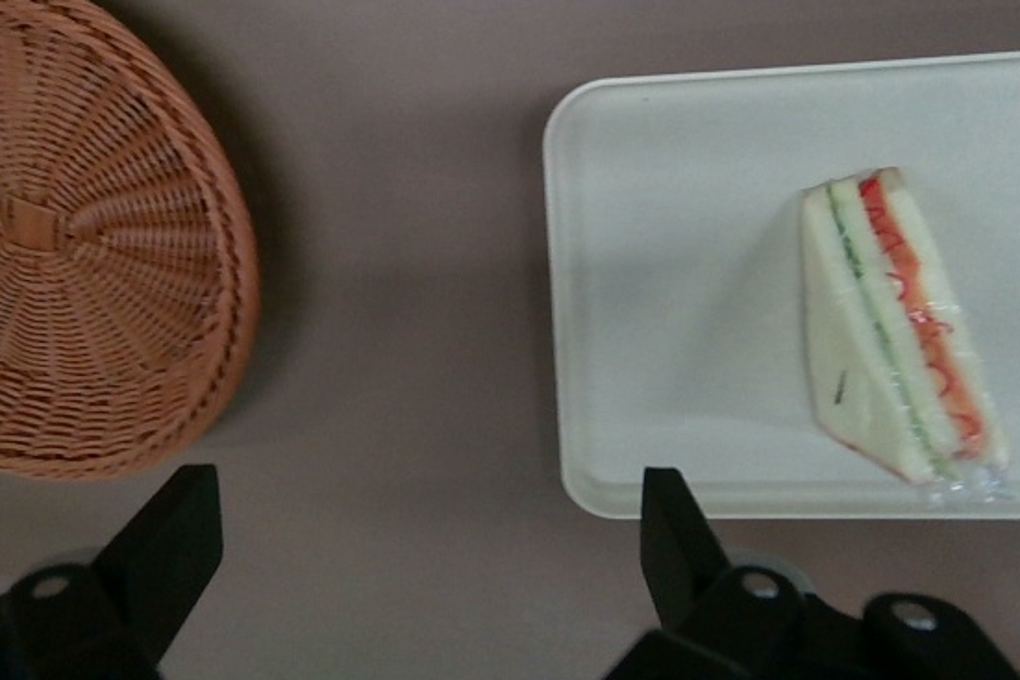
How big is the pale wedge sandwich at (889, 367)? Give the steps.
Physical span ≈ 14.5 cm
Endpoints: (826, 185), (929, 480)
Apparent span = √((929 − 826)² + (480 − 185)²) = 312 px
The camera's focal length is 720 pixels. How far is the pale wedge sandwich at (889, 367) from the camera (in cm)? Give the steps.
Depth = focal length × physical span ÷ apparent span = 720 × 14.5 ÷ 312 = 33.5 cm
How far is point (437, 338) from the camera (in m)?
0.421
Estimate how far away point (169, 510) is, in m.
0.126
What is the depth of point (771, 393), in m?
0.409
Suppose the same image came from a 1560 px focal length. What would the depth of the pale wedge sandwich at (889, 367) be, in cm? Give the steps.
Depth = focal length × physical span ÷ apparent span = 1560 × 14.5 ÷ 312 = 72.5 cm
